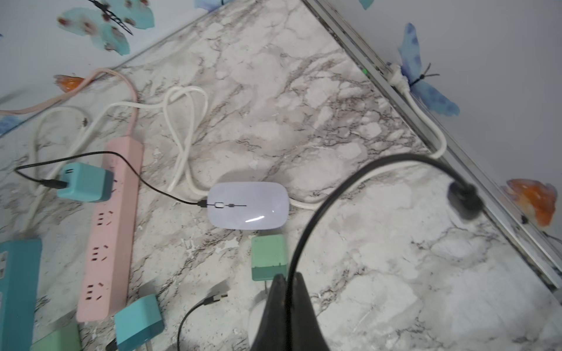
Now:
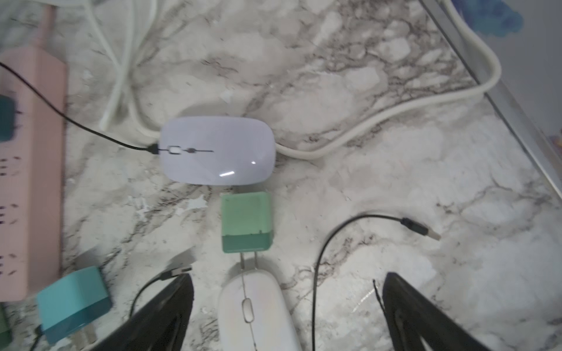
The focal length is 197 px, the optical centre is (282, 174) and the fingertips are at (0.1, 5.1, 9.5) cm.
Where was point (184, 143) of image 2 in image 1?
[226, 200]
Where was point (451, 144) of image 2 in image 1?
[418, 196]
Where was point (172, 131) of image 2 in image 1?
[218, 191]
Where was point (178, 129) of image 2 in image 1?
[222, 190]
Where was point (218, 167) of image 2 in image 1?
[248, 216]
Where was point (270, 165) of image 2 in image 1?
[285, 214]
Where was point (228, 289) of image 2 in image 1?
[254, 312]
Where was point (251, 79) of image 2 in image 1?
[271, 152]
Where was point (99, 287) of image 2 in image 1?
[156, 311]
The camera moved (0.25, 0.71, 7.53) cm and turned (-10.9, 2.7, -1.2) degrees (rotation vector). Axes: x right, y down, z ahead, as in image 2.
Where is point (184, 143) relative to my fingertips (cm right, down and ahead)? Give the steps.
Match in image 1: (226, 200)
Lens distortion: small
Without the rotation = (226, 200) rotated by (10.9, -2.7, 1.2) degrees = (216, 161)
Parallax in x = 216 - 184 = 32 px
Pixels from centre = 216 - 282 = -66 px
Depth = (focal length · move right - pixels from centre · move ahead) / parallax = (197 · 0.25 - (-66) · 7.53) / 32 = (49.25 - (-496.98)) / 32 = 546.23 / 32 = 17.1 cm
Right of the camera ≈ -8.5 cm
Down from the camera ≈ -2.5 cm
From the fingertips = (right, down, depth) - fingertips = (-8.5, -2.5, 17.1) - (0.1, 5.1, 9.5) = (-8.6, -7.6, 7.6) cm
Between the fingers? no
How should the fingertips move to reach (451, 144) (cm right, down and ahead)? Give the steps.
Match in image 1: (418, 196)
Lens distortion: small
Without the rotation = (418, 196) rotated by (10.9, -2.7, 1.2) degrees = (404, 161)
Parallax in x = 404 - 451 = -47 px
Pixels from centre = 404 - 282 = 122 px
Depth = (focal length · move right - pixels from centre · move ahead) / parallax = (197 · 0.25 - 122 · 7.53) / (-47) = (49.25 - 918.66) / (-47) = -869.41 / (-47) = 18.5 cm
Right of the camera ≈ 16.0 cm
Down from the camera ≈ -2.6 cm
From the fingertips = (right, down, depth) - fingertips = (16.0, -2.6, 18.5) - (0.1, 5.1, 9.5) = (15.9, -7.7, 9.0) cm
Between the fingers? no
